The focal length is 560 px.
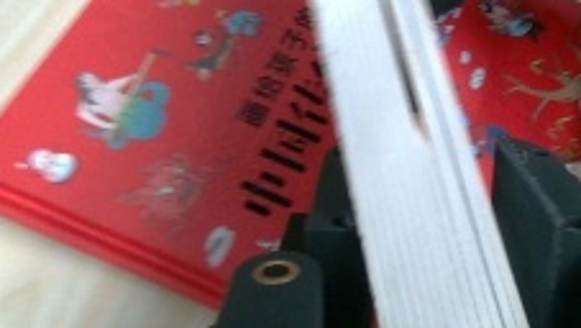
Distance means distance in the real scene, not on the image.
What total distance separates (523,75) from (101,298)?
17.1 cm

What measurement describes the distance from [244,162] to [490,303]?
13.0cm

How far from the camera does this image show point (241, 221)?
187 mm

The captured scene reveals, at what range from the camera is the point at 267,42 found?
21.1 cm

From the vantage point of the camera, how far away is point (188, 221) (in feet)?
0.614

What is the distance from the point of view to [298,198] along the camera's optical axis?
190 mm

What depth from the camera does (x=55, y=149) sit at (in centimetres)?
19.5

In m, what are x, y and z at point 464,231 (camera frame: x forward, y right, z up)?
(0.077, 0.025, -0.010)

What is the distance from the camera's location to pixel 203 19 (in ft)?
0.701

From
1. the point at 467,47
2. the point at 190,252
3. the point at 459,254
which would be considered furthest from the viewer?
the point at 467,47

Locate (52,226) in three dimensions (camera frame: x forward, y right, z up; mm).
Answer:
(187, -72, -19)

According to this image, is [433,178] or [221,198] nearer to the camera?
[433,178]

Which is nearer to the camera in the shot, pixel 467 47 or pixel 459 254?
pixel 459 254

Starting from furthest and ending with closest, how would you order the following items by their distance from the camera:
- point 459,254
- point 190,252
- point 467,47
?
point 467,47, point 190,252, point 459,254

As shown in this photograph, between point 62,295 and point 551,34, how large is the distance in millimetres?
204

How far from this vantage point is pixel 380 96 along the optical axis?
8.8 cm

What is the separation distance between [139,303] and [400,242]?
5.13 inches

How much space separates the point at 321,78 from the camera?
0.675ft

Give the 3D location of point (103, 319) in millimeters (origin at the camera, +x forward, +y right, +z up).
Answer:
(187, -57, -48)

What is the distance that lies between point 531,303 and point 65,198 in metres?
0.153

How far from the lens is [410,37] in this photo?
0.112 meters

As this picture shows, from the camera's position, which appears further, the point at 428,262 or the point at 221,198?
the point at 221,198

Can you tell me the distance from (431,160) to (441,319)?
0.076 ft
